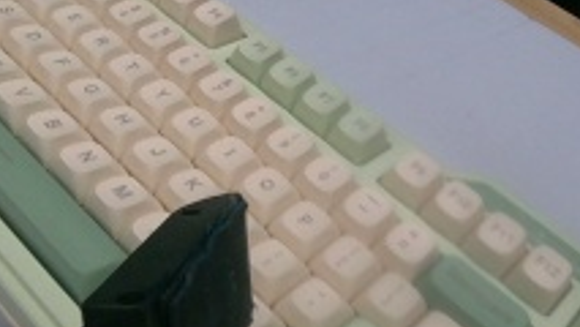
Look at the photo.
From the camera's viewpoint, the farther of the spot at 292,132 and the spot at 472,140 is the spot at 472,140.
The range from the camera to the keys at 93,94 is 22.4 centimetres.
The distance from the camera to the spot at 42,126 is 20.9 centimetres.
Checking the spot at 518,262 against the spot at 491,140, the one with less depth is the spot at 518,262.
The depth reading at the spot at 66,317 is 16.8 centimetres.
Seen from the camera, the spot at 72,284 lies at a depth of 17.2 centimetres.
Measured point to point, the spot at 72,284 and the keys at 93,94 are 7.8 centimetres apart.
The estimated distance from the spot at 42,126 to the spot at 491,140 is 20.3 centimetres.
